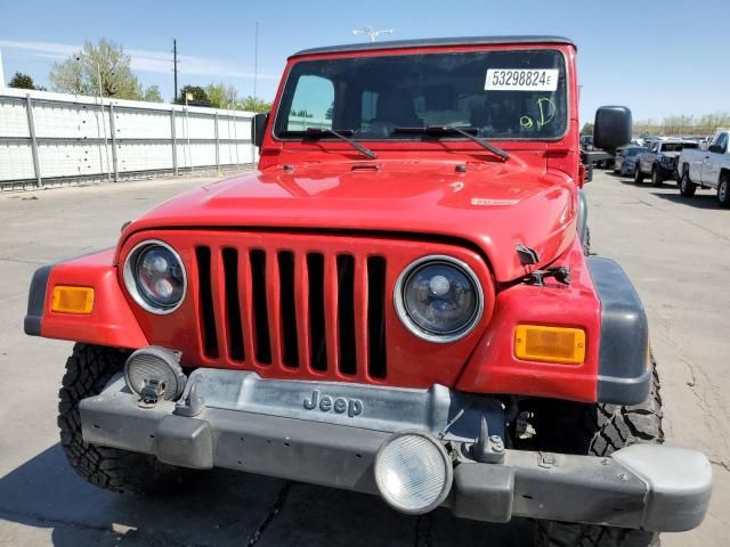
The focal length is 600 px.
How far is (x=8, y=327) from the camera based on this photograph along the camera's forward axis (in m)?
5.15

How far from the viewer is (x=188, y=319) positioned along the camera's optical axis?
7.00ft

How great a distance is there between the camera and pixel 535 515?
5.59 ft

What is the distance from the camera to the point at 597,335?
5.72 feet

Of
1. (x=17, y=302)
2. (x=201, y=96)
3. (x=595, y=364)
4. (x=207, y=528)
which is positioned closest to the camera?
(x=595, y=364)

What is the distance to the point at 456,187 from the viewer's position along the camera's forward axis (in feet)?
7.77

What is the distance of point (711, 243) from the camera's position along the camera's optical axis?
32.7 feet

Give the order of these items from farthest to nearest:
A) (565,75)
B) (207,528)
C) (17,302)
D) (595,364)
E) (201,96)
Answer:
1. (201,96)
2. (17,302)
3. (565,75)
4. (207,528)
5. (595,364)

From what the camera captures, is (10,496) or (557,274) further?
(10,496)

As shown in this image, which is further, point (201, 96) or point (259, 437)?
point (201, 96)

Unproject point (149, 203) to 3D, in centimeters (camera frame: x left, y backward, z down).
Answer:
(502, -1407, -164)

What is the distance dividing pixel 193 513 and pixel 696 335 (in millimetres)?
4427

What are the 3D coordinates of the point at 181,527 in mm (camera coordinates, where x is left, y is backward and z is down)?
(804, -2646, 1115)

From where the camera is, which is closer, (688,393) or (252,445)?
(252,445)

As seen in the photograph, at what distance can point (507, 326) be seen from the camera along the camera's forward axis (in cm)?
180

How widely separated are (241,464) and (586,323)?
1.15 m

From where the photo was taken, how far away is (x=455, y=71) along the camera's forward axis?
3211 mm

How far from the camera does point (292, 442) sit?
1.85 m

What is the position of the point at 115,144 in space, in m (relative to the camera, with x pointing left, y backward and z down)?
(7.86, -19.00, -4.08)

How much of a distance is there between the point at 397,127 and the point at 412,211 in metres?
1.34

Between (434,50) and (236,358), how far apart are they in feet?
6.76

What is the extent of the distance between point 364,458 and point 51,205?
44.6ft

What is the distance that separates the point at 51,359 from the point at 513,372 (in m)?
3.89
